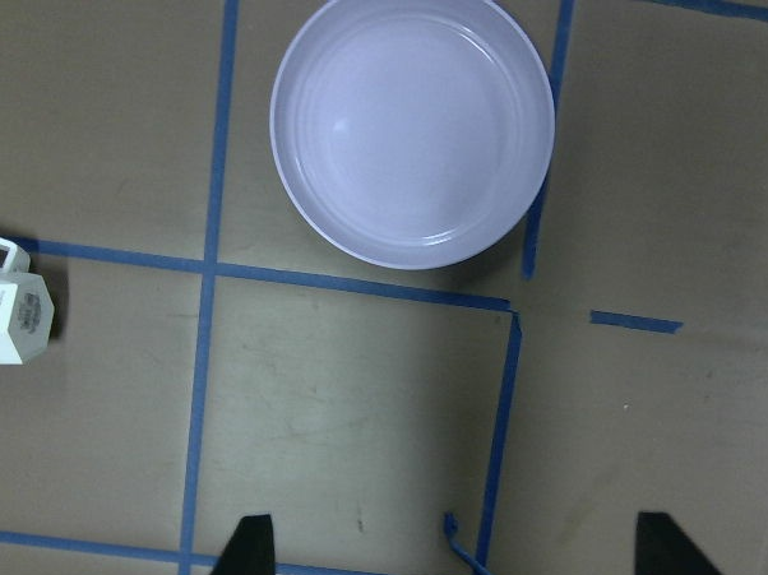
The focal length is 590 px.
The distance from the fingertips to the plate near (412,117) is 0.337 m.
